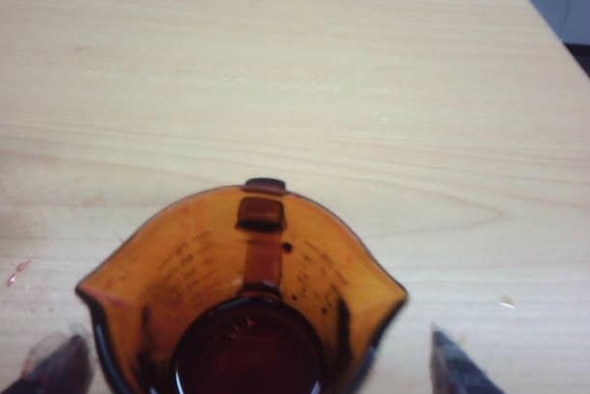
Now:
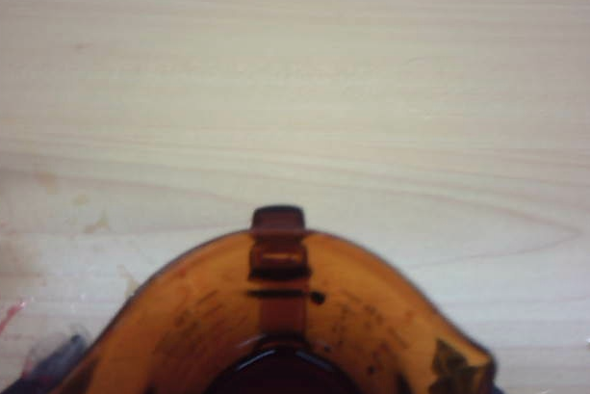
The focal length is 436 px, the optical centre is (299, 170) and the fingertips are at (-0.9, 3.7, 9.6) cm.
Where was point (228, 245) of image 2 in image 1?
[224, 194]
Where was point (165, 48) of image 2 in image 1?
[157, 52]
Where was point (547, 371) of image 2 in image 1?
[465, 319]
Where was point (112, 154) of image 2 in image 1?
[108, 141]
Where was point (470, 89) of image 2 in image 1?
[423, 96]
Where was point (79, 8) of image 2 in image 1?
[79, 14]
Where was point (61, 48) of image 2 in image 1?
[62, 50]
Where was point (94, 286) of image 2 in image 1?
[92, 248]
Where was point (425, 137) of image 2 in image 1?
[382, 134]
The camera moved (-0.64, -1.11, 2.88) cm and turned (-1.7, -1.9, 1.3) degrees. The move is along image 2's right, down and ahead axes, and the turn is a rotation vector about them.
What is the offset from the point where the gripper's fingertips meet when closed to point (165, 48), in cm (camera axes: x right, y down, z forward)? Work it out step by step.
Match in image 1: (157, 52)
Lens distortion: small
With the camera's turn undone = (157, 52) rotated by (1.7, 1.9, -1.3) degrees = (169, 42)
Disparity in y = 42 - 48 = -6 px, too small to triangulate
Estimated depth ≈ 23.9 cm
Right of the camera = (x - centre x) · depth / focal length = (165 - 299) · 23.9 / 436 = -7.3 cm
Down from the camera = (y - centre y) · depth / focal length = (48 - 170) · 23.9 / 436 = -6.7 cm
Offset = (right, down, depth) - fingertips = (-7.3, -6.7, 23.9) - (-0.9, 3.7, 9.6) = (-6.4, -10.4, 14.3) cm
Between the fingers? no
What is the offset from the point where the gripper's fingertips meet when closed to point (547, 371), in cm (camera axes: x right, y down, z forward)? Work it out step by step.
Match in image 1: (465, 319)
Lens distortion: small
With the camera's turn undone = (465, 319) rotated by (1.7, 1.9, -1.3) degrees = (483, 303)
Disparity in y = 303 - 371 = -68 px
Pixels from centre = 303 - 170 = 133 px
Depth = (focal length · move down - pixels from centre · move ahead) / disparity = (436 · (-1.11) - 133 · 2.88) / (-68) = (-483.96 - 383.04) / (-68) = -867 / (-68) = 12.8 cm
Right of the camera = (x - centre x) · depth / focal length = (547 - 299) · 12.8 / 436 = 7.3 cm
Down from the camera = (y - centre y) · depth / focal length = (371 - 170) · 12.8 / 436 = 5.9 cm
Offset = (right, down, depth) - fingertips = (7.3, 5.9, 12.8) - (-0.9, 3.7, 9.6) = (8.2, 2.2, 3.2) cm
Between the fingers? no
